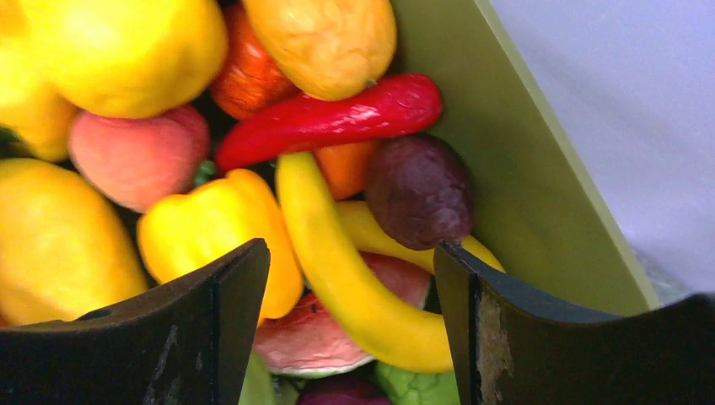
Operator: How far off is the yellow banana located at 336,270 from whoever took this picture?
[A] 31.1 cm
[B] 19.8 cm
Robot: B
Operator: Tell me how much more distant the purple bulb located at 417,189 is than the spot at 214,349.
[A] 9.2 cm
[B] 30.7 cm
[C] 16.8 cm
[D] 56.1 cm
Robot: A
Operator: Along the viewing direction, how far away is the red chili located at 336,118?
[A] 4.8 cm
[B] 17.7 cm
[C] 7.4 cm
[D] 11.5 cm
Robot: B
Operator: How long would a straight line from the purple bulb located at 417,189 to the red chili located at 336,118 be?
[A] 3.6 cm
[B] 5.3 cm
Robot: B
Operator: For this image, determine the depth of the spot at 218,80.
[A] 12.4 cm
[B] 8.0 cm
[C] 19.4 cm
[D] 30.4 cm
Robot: C
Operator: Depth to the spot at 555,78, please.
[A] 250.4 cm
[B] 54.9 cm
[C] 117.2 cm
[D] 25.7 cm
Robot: D
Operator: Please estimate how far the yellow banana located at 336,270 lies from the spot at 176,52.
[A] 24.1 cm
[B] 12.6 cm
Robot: B
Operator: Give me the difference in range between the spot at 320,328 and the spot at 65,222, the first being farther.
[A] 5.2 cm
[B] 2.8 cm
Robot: A
